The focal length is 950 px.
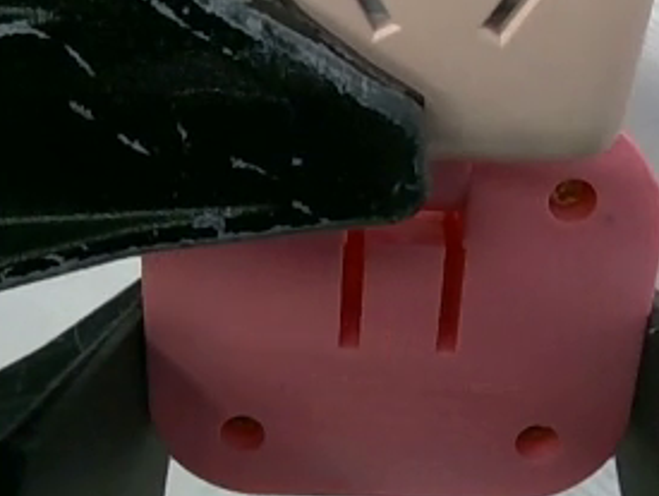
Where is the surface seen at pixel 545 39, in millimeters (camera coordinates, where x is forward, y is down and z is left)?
(84, -19, -20)

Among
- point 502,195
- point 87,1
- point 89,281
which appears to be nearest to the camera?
point 87,1

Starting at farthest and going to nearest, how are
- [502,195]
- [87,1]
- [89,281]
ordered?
[89,281]
[502,195]
[87,1]

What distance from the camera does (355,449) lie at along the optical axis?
0.13 metres

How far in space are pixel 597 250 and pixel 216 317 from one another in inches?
1.86

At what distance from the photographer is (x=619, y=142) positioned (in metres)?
0.11

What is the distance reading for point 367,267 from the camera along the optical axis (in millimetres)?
113

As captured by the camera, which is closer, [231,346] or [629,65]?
[629,65]

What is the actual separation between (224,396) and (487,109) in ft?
0.18

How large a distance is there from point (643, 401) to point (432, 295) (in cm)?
3.1

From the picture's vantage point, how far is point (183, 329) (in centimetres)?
11.9

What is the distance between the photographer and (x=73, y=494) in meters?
0.10

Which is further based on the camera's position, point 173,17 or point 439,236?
point 439,236

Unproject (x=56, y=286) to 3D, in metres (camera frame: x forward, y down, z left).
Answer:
(0.363, 0.014, 0.101)

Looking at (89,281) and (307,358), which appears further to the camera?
(89,281)

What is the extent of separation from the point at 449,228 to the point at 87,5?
0.171ft

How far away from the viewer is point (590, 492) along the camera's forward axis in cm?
26.3

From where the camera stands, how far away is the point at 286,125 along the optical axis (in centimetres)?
8.2

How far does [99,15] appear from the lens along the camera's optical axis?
75 mm

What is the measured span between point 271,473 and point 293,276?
3.1 centimetres

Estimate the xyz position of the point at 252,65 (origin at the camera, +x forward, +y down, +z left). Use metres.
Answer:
(0.078, -0.015, 0.006)

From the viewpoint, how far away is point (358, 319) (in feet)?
0.38

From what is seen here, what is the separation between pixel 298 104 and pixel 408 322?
0.143 feet
